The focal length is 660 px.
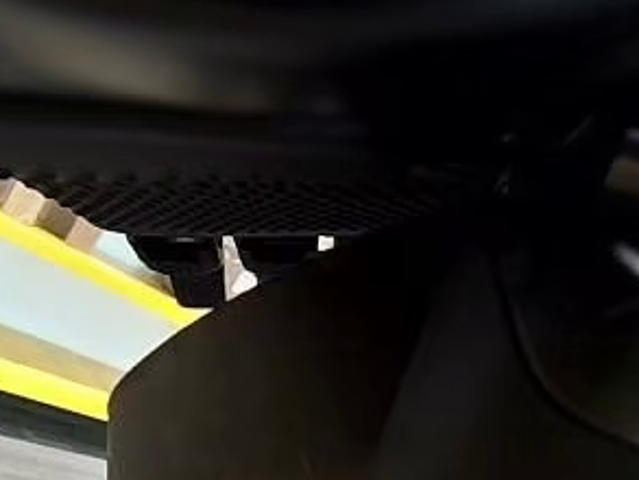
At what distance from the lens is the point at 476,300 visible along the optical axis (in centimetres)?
6.5

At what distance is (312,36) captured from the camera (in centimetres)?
5.5

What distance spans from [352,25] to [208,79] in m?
0.012

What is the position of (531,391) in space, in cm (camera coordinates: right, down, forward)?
(1.9, 1.4, 5.9)

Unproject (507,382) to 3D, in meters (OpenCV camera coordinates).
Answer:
(0.018, 0.013, 0.061)

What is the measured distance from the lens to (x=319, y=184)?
7.0cm

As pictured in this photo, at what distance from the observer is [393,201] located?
75mm

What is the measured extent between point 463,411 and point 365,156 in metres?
0.026

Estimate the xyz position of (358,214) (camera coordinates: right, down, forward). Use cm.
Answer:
(0.4, -0.3, 7.9)

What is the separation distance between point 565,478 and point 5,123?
0.059 meters

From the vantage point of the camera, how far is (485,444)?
0.203ft

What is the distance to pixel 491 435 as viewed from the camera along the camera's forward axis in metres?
0.061

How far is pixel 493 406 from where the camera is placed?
0.061 meters

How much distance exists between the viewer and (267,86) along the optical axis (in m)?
0.057

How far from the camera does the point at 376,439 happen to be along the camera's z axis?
0.094 metres

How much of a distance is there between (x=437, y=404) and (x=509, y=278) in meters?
0.015
